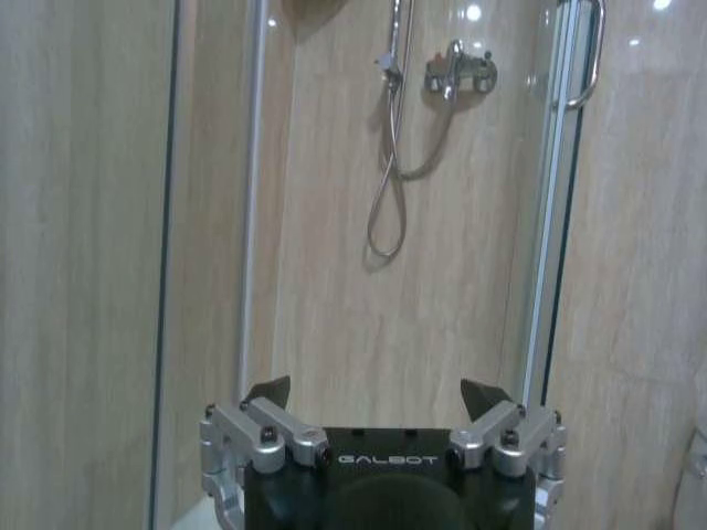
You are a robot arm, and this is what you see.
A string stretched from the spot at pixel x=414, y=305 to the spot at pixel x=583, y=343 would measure 47.2 centimeters.
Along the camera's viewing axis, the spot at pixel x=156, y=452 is 82.7 centimeters out.
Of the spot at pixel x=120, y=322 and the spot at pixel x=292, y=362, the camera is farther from the spot at pixel x=292, y=362.
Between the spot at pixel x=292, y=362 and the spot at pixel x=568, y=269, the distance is 89.0 centimeters.
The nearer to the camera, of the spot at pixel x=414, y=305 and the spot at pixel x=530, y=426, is the spot at pixel x=530, y=426.
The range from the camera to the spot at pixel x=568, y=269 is 97.9 centimeters.
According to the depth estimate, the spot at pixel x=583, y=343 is 98.7 centimeters from the camera.
